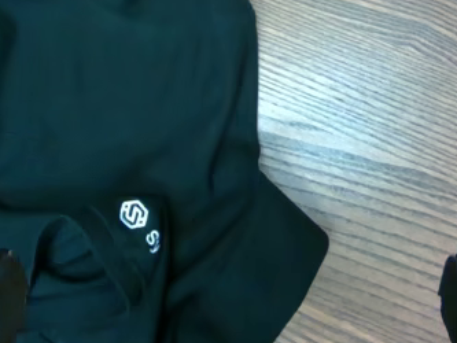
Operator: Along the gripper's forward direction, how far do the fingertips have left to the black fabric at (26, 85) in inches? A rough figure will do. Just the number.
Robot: 10
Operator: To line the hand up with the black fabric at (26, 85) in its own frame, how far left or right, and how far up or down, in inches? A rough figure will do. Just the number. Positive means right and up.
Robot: (-6, -2)
